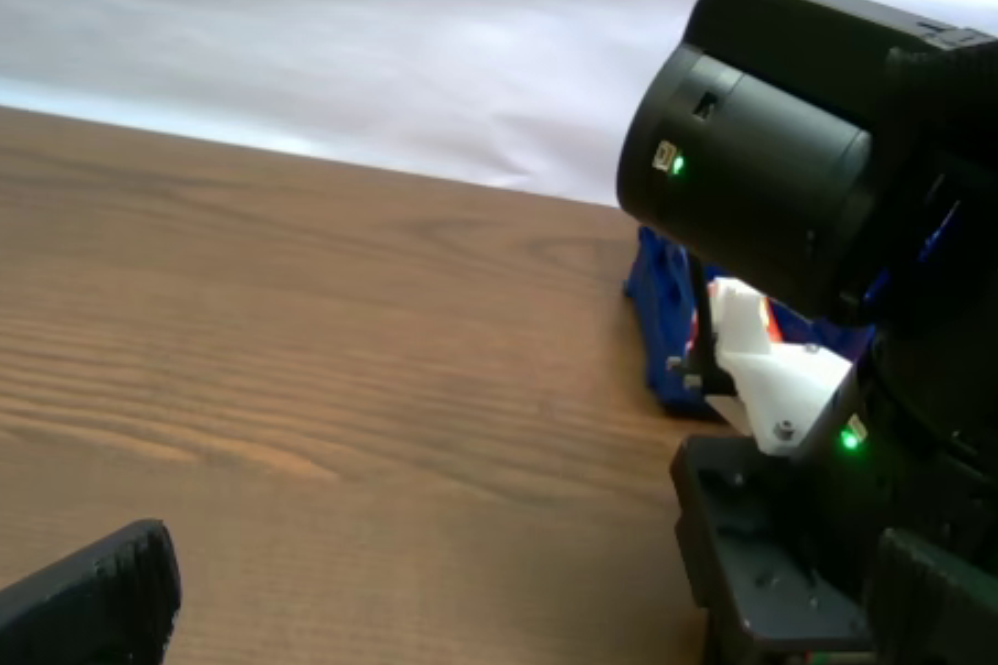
1. With 0.1 m more along my pointing direction, would I still be short of the blue tray at (657, 307)?
Yes
2. Is the blue tray at (657, 307) to the gripper's left or to its right? Tell me briefly.
To bring the tool in line with the blue tray at (657, 307), nudge it right.
